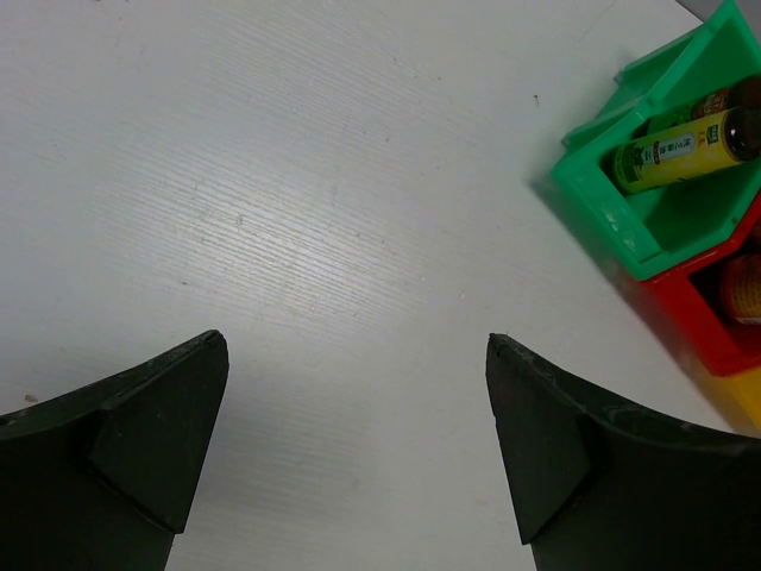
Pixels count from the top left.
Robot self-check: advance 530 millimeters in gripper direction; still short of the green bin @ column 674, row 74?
No.
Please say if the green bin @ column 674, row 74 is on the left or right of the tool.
Right.
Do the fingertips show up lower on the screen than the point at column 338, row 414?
No.
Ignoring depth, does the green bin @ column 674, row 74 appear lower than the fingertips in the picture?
No.
